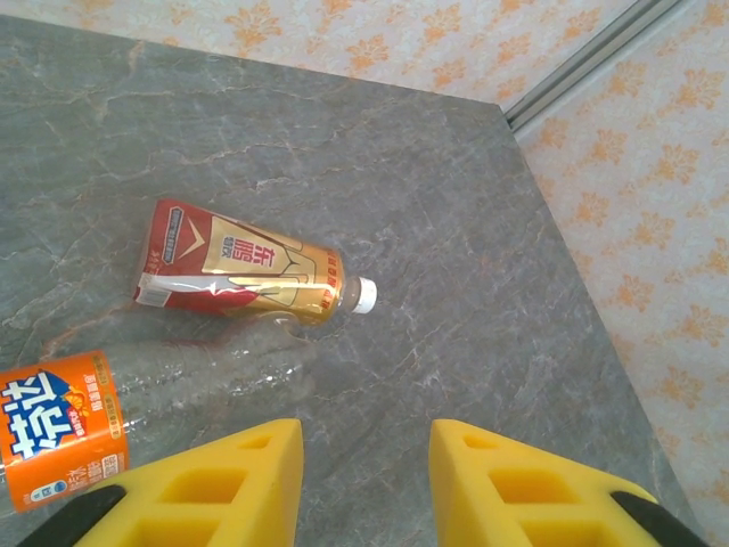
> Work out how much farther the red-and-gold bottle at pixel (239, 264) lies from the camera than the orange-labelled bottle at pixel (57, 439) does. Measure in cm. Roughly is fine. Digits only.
9
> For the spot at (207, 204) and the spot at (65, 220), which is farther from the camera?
spot at (207, 204)
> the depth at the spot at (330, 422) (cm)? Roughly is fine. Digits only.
36
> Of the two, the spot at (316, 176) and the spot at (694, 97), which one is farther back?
spot at (694, 97)
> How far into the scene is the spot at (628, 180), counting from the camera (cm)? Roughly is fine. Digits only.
65
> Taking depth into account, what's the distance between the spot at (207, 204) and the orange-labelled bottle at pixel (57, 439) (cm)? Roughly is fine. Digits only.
22
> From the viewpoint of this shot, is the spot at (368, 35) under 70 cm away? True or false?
True.
